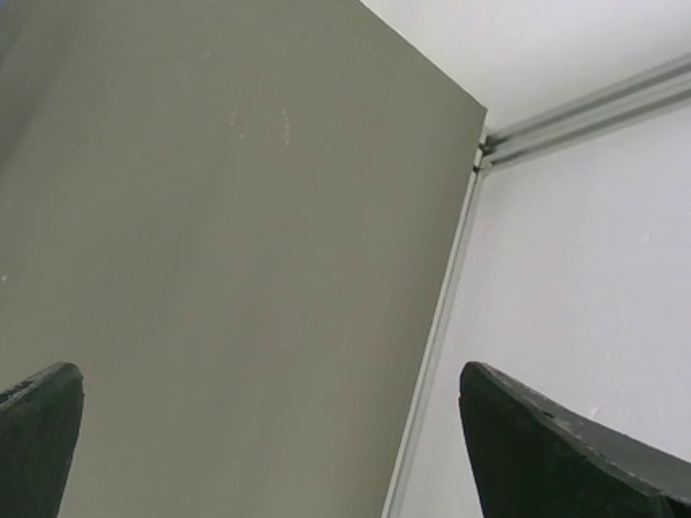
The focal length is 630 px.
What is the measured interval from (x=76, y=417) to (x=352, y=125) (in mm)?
473

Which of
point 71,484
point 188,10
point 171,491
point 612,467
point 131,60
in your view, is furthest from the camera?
point 188,10

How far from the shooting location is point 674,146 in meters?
0.563

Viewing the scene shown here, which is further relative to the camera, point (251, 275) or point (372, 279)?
point (372, 279)

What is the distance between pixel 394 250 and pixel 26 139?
322 millimetres

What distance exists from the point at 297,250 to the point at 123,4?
229mm

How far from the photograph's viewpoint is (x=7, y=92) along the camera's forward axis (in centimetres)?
40.0

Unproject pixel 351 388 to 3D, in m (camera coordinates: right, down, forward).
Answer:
(0.004, 0.109, 0.533)

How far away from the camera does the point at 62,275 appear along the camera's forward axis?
40.3 centimetres

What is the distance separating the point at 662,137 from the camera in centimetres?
57.6

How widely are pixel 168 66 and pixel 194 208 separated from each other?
11.0 centimetres

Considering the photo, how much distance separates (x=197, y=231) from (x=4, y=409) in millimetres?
374

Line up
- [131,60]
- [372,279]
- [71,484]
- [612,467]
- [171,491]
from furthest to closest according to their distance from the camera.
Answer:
1. [372,279]
2. [131,60]
3. [171,491]
4. [71,484]
5. [612,467]

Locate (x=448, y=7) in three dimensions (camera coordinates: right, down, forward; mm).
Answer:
(91, -228, 593)

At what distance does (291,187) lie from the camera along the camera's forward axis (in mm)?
527

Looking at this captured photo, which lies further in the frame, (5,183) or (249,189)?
(249,189)

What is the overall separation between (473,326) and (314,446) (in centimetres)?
21.8

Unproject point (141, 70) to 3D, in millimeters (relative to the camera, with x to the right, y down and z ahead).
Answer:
(-151, -140, 461)

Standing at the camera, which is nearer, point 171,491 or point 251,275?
point 171,491

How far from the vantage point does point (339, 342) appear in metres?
0.533

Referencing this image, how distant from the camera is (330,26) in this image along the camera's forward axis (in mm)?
579

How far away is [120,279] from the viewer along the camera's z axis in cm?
42.7

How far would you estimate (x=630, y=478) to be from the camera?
0.084m
